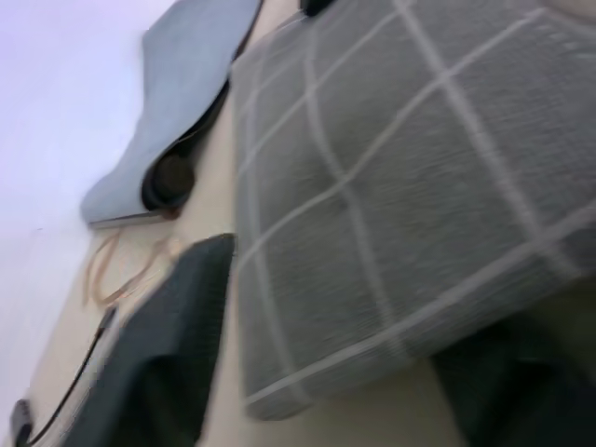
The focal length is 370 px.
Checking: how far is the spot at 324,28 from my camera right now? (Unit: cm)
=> The spot at 324,28 sits about 14.1 centimetres away.
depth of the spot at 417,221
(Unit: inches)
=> Approximately 2.9 inches.
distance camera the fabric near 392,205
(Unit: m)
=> Around 0.081 metres.
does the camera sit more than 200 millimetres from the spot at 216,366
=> No.
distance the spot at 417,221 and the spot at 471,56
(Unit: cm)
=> Around 3.7 centimetres, point to point.
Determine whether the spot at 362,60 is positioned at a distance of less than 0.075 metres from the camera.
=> No.
